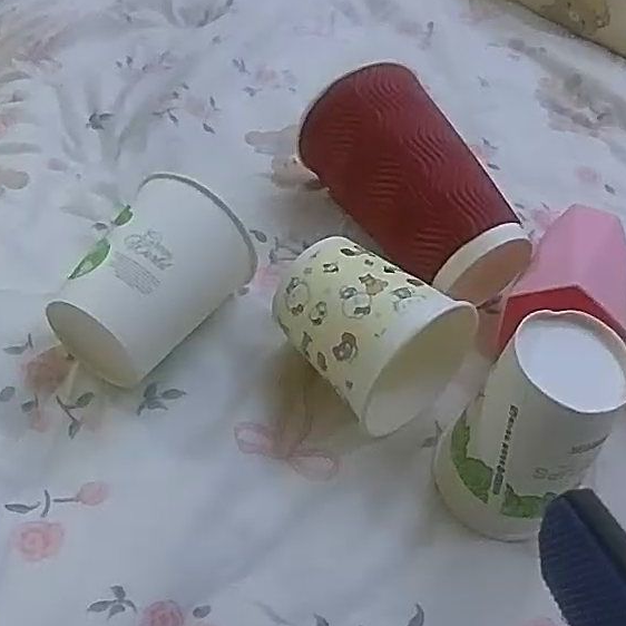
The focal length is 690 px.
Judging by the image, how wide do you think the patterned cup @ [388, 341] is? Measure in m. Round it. ~0.06 metres.
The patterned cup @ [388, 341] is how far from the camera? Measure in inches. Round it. ~10 inches.
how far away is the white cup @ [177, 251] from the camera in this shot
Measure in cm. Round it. ~29 centimetres.
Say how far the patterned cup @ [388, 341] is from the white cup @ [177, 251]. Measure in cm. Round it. ~10 centimetres.
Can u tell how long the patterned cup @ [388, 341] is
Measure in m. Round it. ~0.09 metres.
